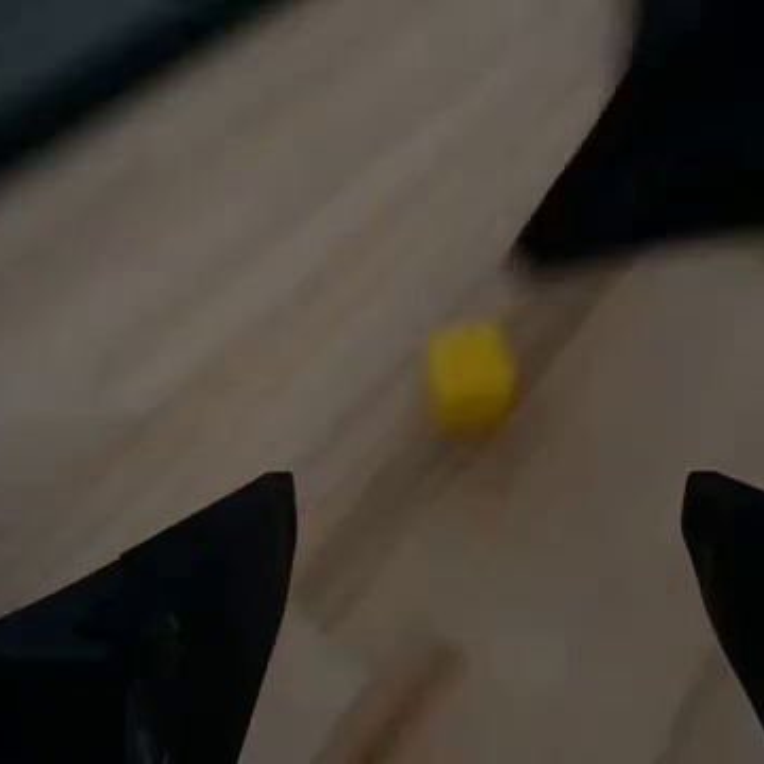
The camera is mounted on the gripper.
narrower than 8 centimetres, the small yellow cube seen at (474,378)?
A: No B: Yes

B

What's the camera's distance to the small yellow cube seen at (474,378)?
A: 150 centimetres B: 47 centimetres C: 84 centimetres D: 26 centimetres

D

